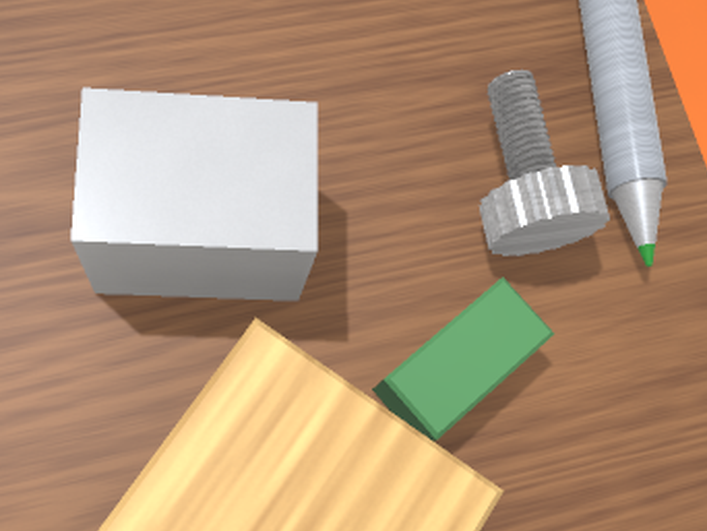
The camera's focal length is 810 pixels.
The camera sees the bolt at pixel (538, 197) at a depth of 0.191 m.
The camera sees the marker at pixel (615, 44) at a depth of 0.225 m.
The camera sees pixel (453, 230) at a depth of 0.214 m.
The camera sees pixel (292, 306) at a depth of 0.200 m.
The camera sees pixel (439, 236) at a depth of 0.213 m.
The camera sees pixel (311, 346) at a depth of 0.197 m.
